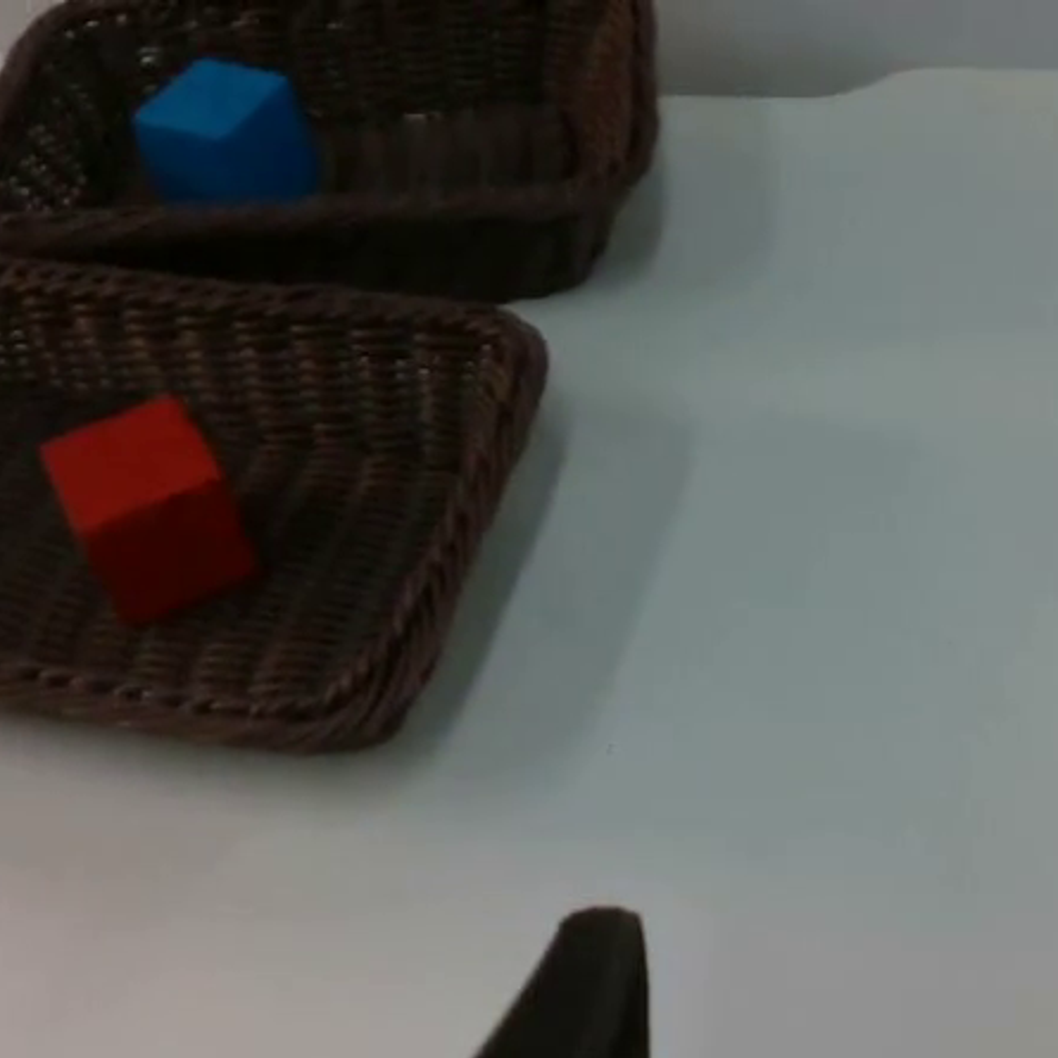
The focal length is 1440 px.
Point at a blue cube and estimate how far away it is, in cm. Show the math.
Pixel: (222, 136)
Endpoints: (137, 135), (308, 127)
Apparent size = √((308 - 137)² + (135 - 127)²) = 171 px
Physical size ≈ 7.1 cm
Distance from the camera = focal length × physical size / apparent size = 1440 × 7.1 / 171 = 59.8 cm
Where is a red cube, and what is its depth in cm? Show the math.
Pixel: (136, 476)
Endpoints: (111, 419), (191, 602)
Apparent size = √((191 - 111)² + (602 - 419)²) = 200 px
Physical size ≈ 6.8 cm
Distance from the camera = focal length × physical size / apparent size = 1440 × 6.8 / 200 = 49.0 cm
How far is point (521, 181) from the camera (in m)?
0.66
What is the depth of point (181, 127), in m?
0.61
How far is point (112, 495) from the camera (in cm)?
47.9
